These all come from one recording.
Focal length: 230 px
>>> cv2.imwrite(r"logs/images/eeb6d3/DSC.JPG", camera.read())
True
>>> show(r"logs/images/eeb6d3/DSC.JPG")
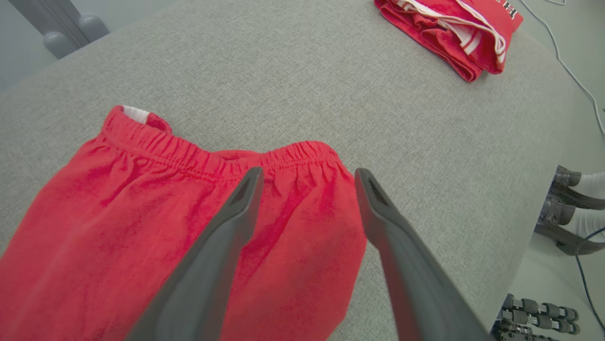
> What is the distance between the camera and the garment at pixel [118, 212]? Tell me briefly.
Looks like 14.9 centimeters.
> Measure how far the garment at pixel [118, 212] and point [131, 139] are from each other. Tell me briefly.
About 5.1 centimeters apart.
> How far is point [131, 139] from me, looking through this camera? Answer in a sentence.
I'd estimate 15.9 centimeters.
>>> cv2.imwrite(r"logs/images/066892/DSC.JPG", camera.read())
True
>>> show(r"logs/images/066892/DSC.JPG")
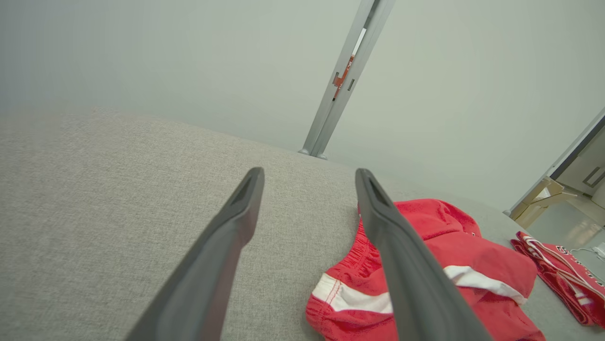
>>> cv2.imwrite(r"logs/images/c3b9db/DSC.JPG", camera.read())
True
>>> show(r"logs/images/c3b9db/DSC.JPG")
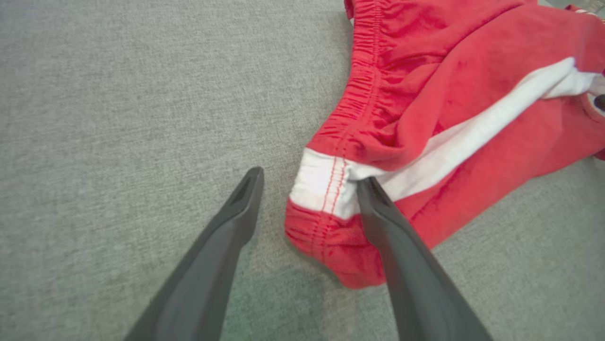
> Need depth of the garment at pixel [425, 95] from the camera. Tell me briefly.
Close to 10.9 centimeters.
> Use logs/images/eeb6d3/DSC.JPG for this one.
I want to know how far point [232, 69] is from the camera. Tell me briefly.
Looks like 22.7 centimeters.
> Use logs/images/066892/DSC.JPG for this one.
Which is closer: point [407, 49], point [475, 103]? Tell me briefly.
Closer: point [407, 49]
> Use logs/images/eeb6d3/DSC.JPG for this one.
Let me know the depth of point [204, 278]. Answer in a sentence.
That's 6.1 centimeters.
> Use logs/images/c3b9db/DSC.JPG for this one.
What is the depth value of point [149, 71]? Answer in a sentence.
It's 12.5 centimeters away.
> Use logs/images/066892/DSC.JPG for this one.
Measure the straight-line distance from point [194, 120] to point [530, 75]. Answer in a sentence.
They're about 107.7 centimeters apart.
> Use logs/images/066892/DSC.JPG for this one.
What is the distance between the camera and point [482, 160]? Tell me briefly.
87.4 centimeters, roughly.
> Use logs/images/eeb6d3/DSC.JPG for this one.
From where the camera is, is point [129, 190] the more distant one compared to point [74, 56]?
No.
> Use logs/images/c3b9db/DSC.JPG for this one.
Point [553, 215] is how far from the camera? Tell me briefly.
Maybe 14.1 centimeters.
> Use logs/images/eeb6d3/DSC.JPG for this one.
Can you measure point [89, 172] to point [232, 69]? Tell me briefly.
About 14.6 centimeters.
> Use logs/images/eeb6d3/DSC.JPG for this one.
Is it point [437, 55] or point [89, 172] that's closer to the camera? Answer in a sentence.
The nearer one is point [89, 172].
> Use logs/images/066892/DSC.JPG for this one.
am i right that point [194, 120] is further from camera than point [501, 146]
No.
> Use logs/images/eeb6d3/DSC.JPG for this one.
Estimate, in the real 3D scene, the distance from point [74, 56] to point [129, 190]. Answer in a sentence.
It's about 20.1 centimeters.
